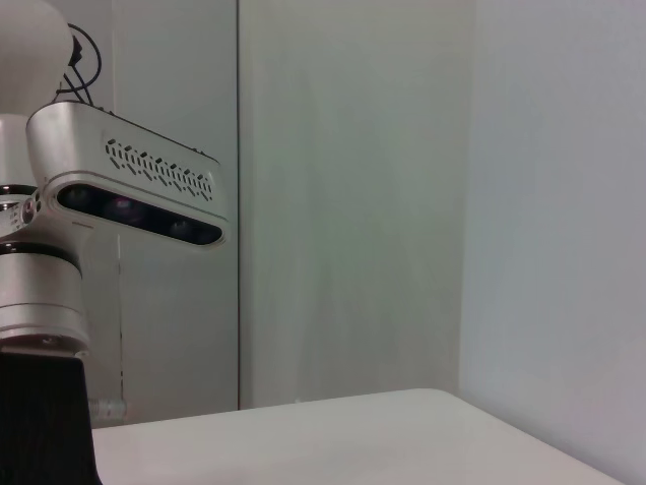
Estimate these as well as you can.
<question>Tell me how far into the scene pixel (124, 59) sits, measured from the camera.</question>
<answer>1.378 meters</answer>
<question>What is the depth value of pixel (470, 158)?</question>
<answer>0.678 meters</answer>
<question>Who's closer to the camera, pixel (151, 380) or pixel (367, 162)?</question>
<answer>pixel (367, 162)</answer>
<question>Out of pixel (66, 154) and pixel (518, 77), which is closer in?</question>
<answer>pixel (66, 154)</answer>
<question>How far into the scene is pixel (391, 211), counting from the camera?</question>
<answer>0.972 meters</answer>
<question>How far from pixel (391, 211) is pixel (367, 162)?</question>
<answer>0.106 meters</answer>
